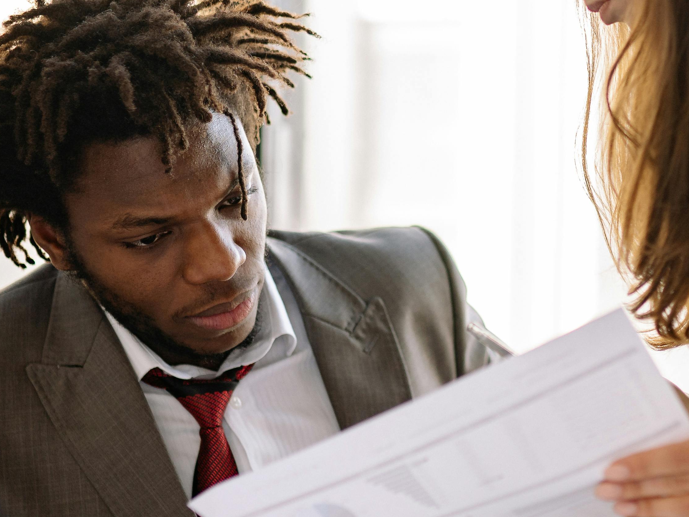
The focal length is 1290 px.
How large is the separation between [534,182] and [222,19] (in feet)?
2.63

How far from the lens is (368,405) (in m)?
1.51

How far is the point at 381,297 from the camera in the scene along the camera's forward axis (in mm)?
1605

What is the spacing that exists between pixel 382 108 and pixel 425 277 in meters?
0.68

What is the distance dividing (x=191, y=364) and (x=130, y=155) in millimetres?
253

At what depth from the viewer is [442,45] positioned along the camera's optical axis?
7.35ft

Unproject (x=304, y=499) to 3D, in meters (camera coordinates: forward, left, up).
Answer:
(0.92, 0.03, -0.17)

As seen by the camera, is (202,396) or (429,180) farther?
(429,180)

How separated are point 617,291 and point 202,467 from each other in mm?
983

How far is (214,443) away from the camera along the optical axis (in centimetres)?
146

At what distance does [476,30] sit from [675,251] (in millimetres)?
1221

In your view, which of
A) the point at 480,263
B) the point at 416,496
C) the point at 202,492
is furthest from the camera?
the point at 480,263

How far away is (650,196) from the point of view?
1099 millimetres

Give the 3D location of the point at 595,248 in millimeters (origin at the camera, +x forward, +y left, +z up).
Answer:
(2182, -430, 19)

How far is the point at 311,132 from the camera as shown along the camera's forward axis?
7.60 ft

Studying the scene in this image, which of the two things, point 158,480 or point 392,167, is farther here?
point 392,167

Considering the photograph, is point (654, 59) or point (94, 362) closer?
point (654, 59)

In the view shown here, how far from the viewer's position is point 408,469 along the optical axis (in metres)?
0.88

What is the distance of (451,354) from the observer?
1.63m

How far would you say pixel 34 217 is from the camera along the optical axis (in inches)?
60.4

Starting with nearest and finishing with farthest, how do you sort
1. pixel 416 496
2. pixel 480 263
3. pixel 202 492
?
pixel 416 496
pixel 202 492
pixel 480 263

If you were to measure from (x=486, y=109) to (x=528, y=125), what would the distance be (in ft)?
0.26

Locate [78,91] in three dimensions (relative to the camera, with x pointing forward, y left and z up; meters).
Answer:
(1.44, 0.28, 0.18)
